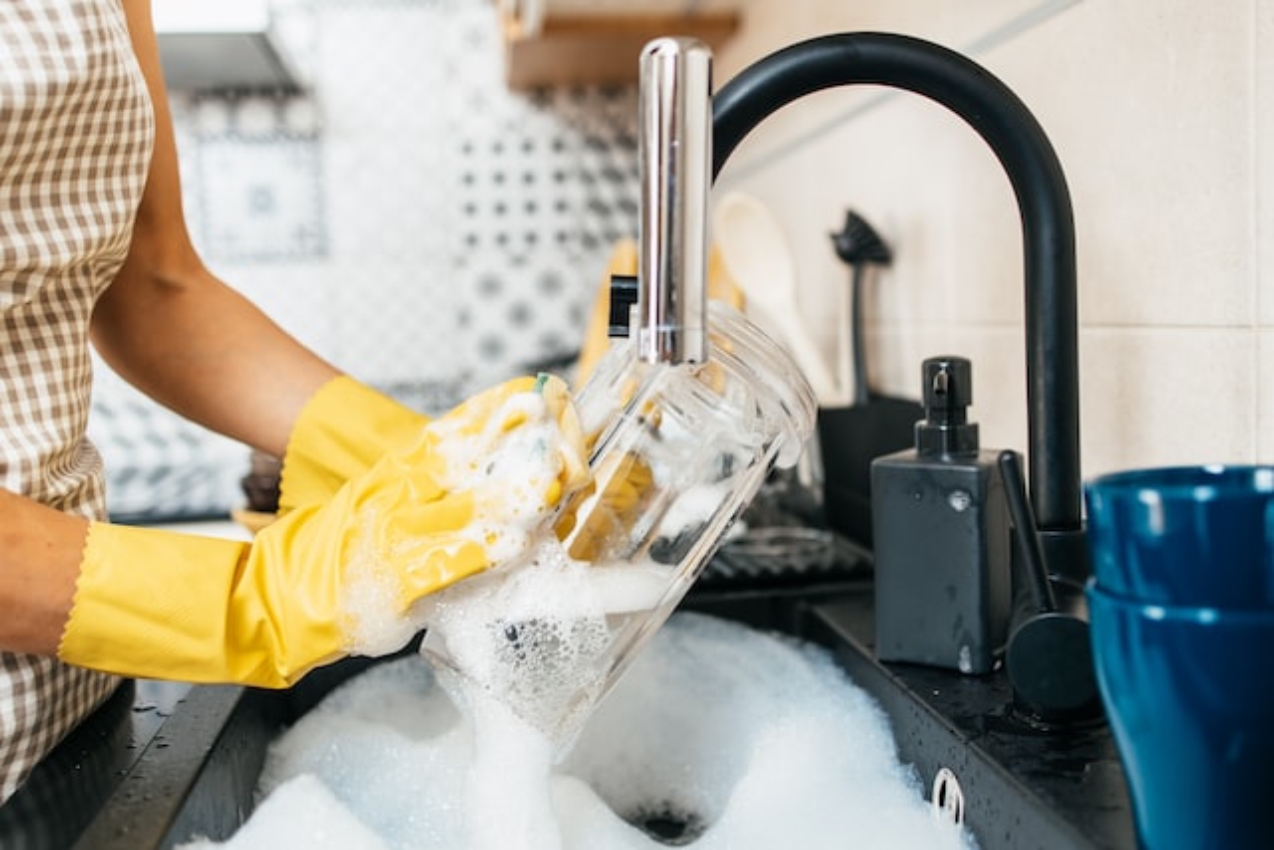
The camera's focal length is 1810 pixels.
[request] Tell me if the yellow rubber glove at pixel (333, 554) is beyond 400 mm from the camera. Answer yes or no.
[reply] yes
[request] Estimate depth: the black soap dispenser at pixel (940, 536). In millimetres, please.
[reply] 985
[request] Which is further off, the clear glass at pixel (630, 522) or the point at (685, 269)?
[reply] clear glass at pixel (630, 522)
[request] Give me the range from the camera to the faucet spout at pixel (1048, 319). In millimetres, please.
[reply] 938
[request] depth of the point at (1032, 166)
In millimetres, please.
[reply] 942
